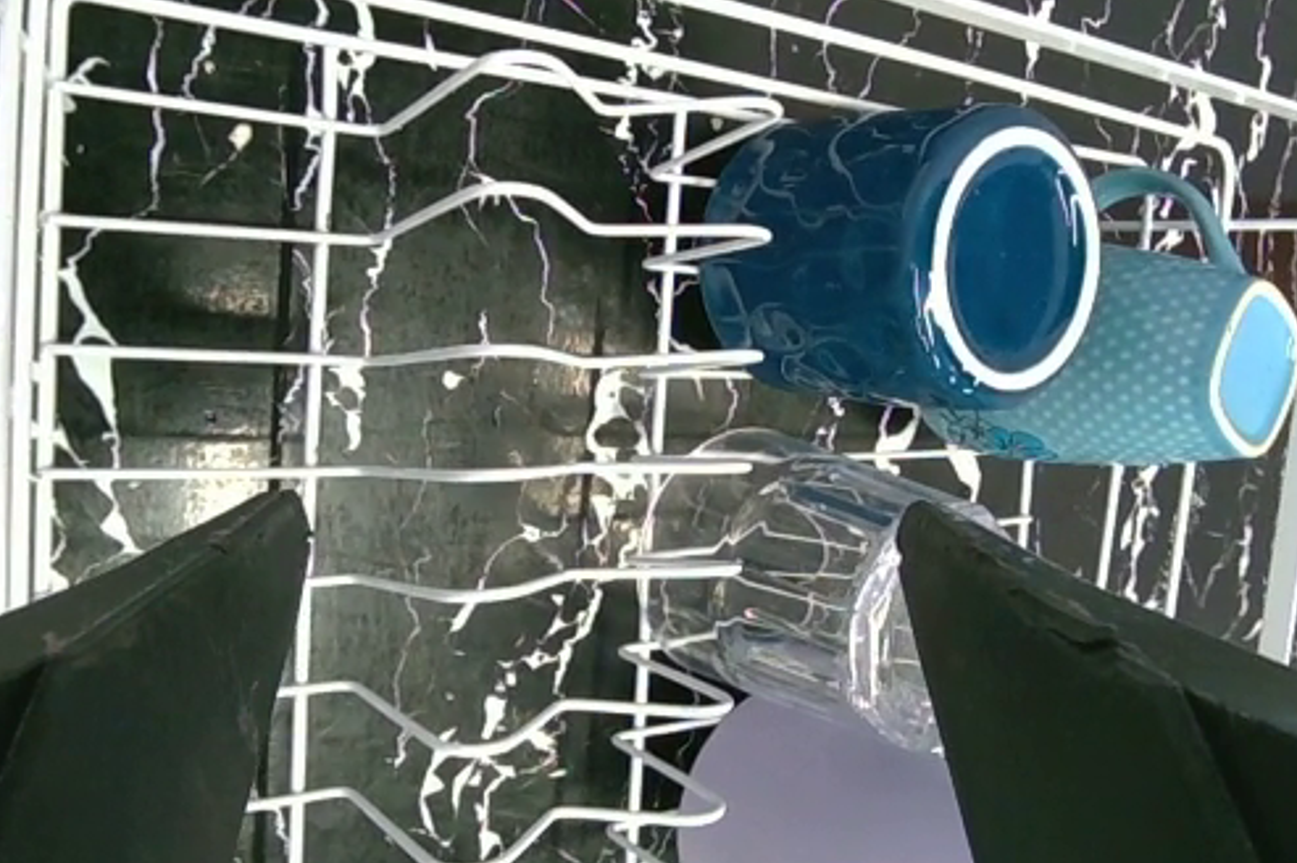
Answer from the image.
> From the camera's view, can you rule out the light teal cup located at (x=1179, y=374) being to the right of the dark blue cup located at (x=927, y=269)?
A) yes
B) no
B)
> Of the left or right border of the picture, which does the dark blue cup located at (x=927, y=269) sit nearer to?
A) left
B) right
B)
